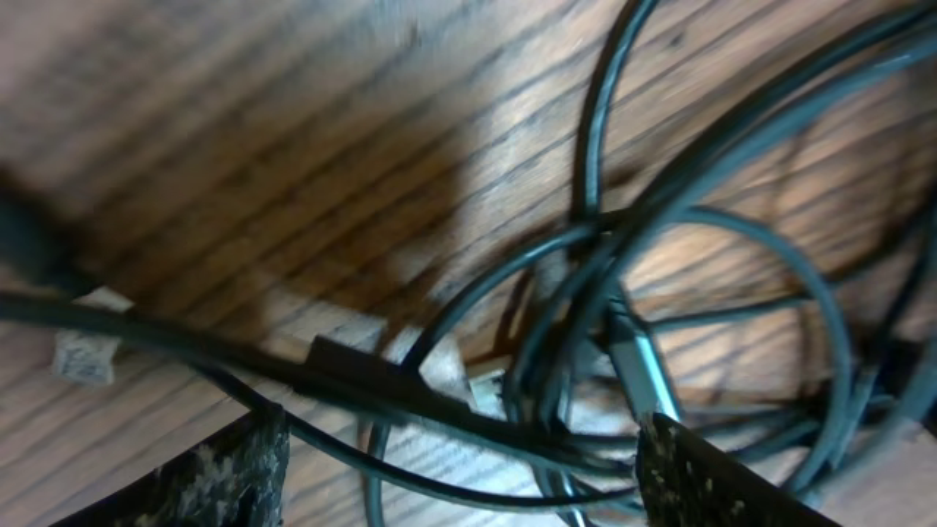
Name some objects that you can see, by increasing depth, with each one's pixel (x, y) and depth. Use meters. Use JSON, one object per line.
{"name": "black plastic connector", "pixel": [388, 382], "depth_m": 0.111}
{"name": "black plastic connector", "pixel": [643, 376], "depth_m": 0.114}
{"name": "black cable", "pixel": [573, 476], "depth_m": 0.129}

